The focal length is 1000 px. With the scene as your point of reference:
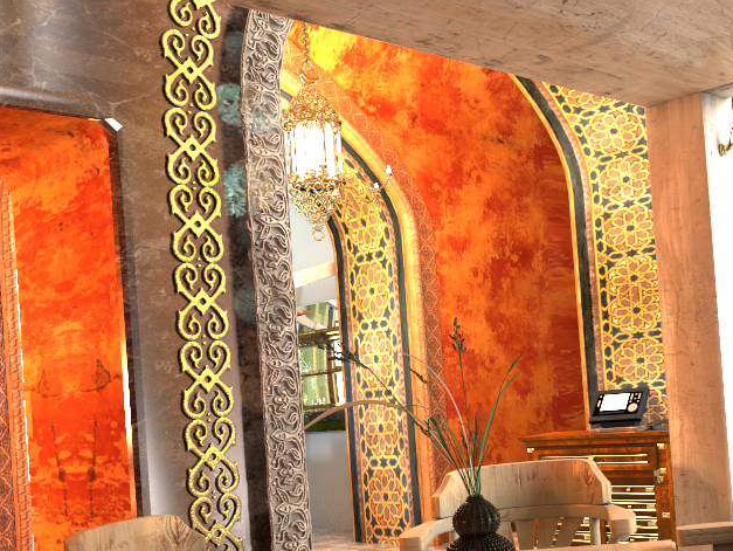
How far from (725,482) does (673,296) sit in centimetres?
72

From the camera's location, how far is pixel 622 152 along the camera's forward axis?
7.66 metres

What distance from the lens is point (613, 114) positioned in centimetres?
756

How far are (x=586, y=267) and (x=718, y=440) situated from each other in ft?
15.1

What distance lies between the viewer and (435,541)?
9314mm

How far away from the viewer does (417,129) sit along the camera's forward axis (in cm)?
999

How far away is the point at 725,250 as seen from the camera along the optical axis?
139 inches

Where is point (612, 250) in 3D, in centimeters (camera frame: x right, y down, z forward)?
(193, -20, 775)

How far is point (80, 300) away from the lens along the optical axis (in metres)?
4.73

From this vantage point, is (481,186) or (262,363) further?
(481,186)

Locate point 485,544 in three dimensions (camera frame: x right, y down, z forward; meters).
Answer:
(0.31, 0.68, 2.45)

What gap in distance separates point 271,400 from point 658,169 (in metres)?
2.04

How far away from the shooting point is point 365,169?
31.7 ft

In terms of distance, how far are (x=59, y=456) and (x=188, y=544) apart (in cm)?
200

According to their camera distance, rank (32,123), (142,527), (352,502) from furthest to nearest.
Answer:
(352,502)
(32,123)
(142,527)

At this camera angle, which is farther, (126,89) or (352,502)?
(352,502)

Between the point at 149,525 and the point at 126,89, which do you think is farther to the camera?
the point at 126,89

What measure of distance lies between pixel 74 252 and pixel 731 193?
9.51ft

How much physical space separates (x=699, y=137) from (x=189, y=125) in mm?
2302

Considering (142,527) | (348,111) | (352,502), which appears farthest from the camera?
(352,502)

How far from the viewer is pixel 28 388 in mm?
5171

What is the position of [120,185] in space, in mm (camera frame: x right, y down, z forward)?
(-1017, -367, 4476)

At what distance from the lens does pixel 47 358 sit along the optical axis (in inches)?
197
